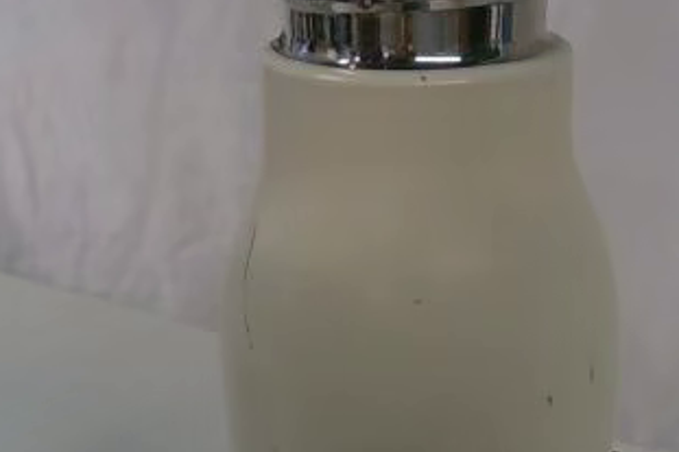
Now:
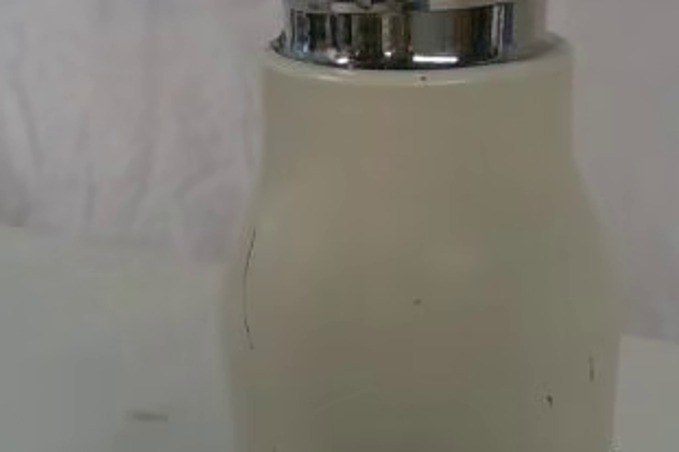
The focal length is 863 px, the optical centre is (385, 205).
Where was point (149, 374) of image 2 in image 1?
[132, 445]
